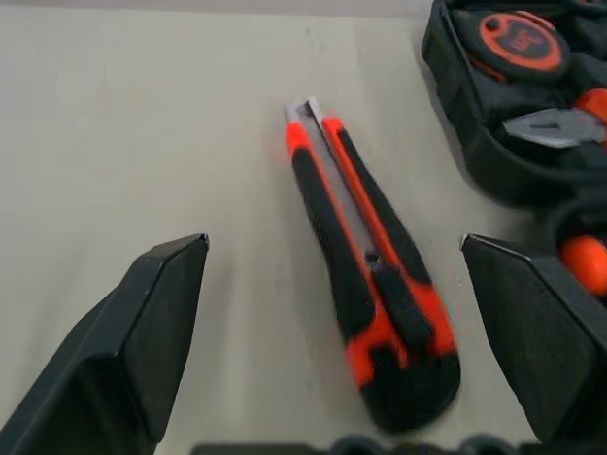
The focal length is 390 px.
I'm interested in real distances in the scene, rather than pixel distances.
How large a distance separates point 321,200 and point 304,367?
6.6 centimetres

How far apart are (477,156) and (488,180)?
1.3 cm

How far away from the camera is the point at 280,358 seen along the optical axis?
13.1cm

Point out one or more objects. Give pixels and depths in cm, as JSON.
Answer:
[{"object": "knife", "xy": [369, 286], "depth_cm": 13.8}]

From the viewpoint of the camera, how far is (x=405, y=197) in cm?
17.1

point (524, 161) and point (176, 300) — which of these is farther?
point (524, 161)

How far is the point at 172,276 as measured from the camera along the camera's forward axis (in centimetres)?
7.8

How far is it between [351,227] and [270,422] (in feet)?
0.252

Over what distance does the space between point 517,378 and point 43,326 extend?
14.4 cm

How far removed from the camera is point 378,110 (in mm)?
200

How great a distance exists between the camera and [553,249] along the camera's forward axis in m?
0.139

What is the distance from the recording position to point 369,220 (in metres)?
0.154

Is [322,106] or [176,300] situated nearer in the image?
[176,300]

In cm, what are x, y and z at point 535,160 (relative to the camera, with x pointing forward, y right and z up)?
(17.7, 10.9, 3.1)

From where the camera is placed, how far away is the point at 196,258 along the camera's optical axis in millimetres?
96

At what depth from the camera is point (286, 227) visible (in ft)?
0.522

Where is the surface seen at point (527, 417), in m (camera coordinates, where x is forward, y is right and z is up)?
(0.074, 0.044, -0.037)

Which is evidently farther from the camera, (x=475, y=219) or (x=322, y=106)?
(x=322, y=106)
